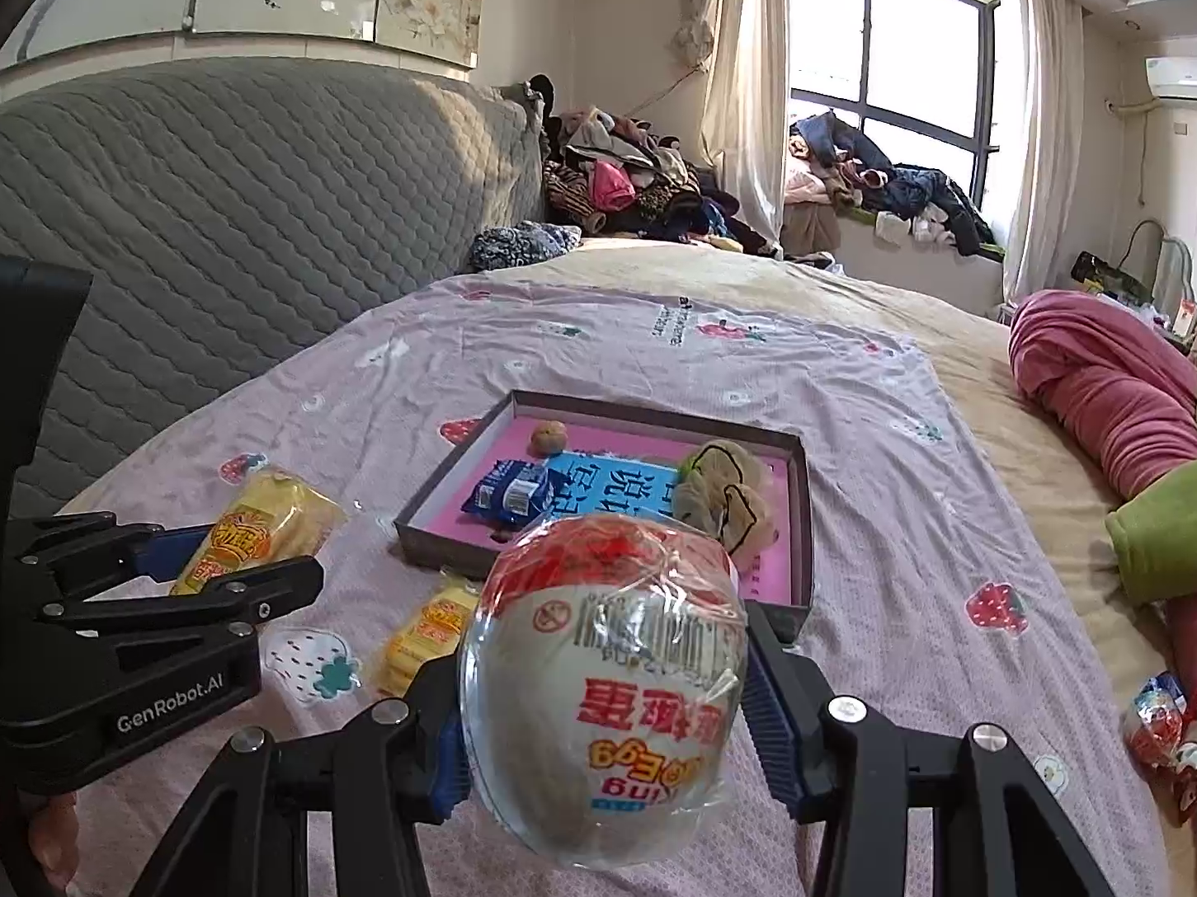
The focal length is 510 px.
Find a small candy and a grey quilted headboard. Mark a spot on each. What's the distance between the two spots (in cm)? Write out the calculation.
Small candy: at (517, 490), depth: about 39.6 cm
Grey quilted headboard: at (242, 204), depth: about 55.1 cm
Difference in the image plane: about 69.2 cm
Depth difference = 55.1 - 39.6 = 15.5 cm
Total distance = sqrt(difference in the image plane^2 + depth difference^2) = sqrt(69.2^2 + 15.5^2) = 70.9 cm
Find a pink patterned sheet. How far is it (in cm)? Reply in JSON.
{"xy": [944, 617], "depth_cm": 32.1}
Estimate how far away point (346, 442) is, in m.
0.481
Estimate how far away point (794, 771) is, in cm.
6.6
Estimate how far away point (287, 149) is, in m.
0.602
